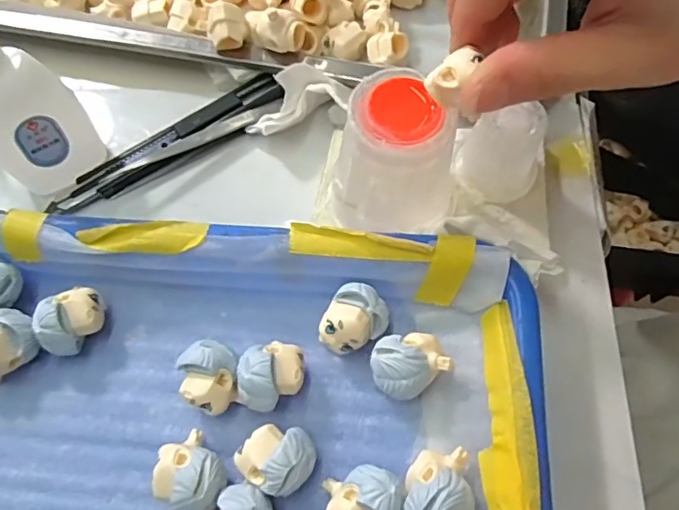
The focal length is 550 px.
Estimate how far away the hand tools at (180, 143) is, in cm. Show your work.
Endpoints: (54, 213), (280, 85)
True size ≈ 12.8 cm
Apparent size = sqrt((280 - 54)^2 + (213 - 85)^2) = 260 px
Distance = focal length * true size / apparent size = 550 * 12.8 / 260 = 27.1 cm
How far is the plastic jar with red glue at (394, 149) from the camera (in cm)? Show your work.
Endpoints: (394, 68), (394, 232)
True size ≈ 6.5 cm
Apparent size = 232 - 68 = 164 px
Distance = focal length * true size / apparent size = 550 * 6.5 / 164 = 21.8 cm
